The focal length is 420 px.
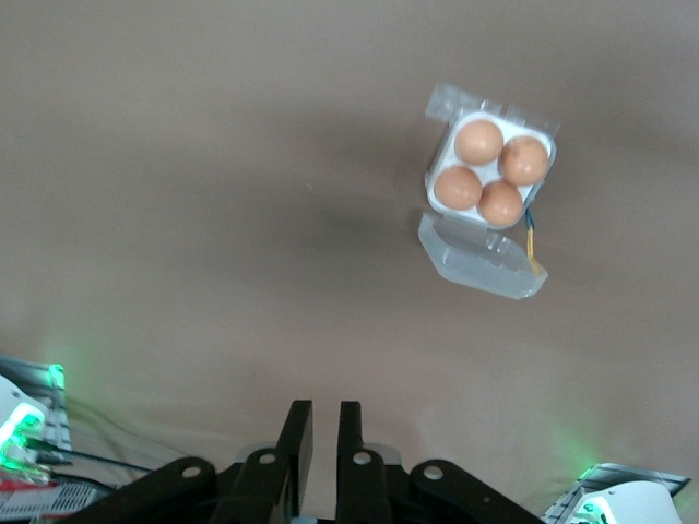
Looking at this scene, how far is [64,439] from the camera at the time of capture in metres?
0.639

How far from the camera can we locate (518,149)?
378mm

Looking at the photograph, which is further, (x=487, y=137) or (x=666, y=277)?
(x=666, y=277)

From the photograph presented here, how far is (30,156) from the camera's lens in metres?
0.412

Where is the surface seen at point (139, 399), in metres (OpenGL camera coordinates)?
(-0.304, -0.188, -0.599)

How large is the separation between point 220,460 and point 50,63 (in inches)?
22.94

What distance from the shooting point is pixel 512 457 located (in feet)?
2.297

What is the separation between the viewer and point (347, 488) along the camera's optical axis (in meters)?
0.103

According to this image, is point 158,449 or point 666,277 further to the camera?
point 158,449

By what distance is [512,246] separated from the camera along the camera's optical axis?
410 mm

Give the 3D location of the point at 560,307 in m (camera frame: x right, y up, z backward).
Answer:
(0.264, -0.051, -0.534)

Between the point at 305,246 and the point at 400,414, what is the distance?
0.315 m

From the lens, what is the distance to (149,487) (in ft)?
0.339

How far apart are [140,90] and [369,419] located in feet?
1.691

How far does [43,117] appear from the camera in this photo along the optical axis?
1.292 feet

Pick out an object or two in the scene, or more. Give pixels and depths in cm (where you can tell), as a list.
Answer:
- open lid (480, 258)
- box (440, 164): 40.2 cm

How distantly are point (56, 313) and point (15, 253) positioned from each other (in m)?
0.086

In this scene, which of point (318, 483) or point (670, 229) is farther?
point (318, 483)
